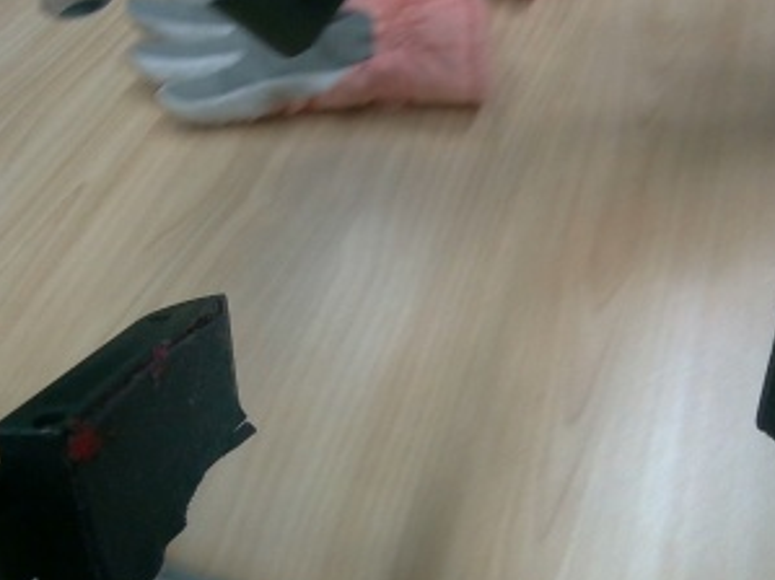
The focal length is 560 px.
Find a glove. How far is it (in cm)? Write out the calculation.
Pixel: (397, 53)
Endpoints: (133, 58), (485, 58)
Size in pixels = 485 - 133 = 352 px
Actual size ≈ 20.1 cm
Depth = focal length × actual size / size in pixels = 560 × 20.1 / 352 = 32.0 cm
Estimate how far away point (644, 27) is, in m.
0.370
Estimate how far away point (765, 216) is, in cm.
29.8
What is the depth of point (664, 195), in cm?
30.5
